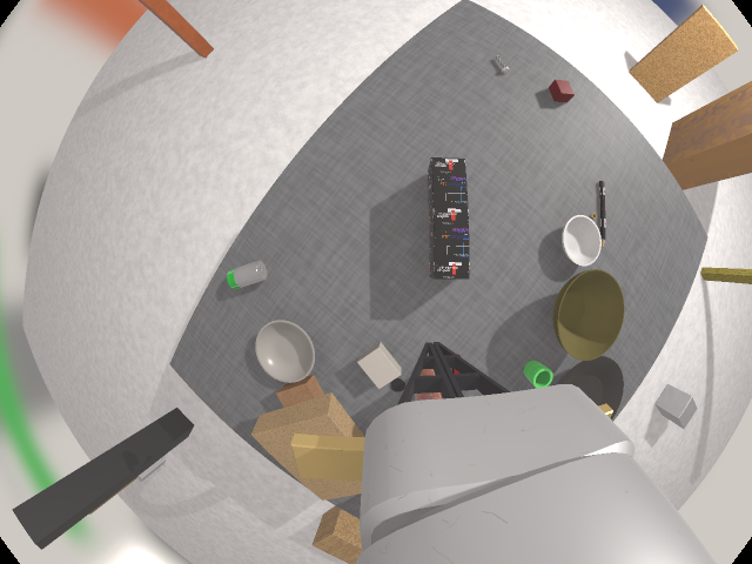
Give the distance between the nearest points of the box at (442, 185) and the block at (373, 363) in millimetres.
Roughly 122 millimeters

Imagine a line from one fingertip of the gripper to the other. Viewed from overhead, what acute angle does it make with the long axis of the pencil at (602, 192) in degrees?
Roughly 85 deg

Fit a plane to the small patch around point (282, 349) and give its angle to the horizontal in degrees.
Roughly 1 deg

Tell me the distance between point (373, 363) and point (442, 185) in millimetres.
Roughly 264 millimeters

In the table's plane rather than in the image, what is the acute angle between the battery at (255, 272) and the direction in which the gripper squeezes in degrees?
Roughly 15 deg

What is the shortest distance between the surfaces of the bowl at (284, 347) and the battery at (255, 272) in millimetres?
Roughly 66 millimeters

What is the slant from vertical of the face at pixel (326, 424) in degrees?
Roughly 75 deg

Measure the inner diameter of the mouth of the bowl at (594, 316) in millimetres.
Roughly 132 millimeters

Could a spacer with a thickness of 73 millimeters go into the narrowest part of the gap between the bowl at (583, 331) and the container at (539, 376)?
Nope

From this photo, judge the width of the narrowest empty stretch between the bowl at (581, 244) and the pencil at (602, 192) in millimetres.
Roughly 25 millimeters

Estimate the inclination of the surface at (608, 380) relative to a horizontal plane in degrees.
Roughly 25 deg

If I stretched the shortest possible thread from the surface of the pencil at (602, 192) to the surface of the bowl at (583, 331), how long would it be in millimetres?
Roughly 71 millimeters

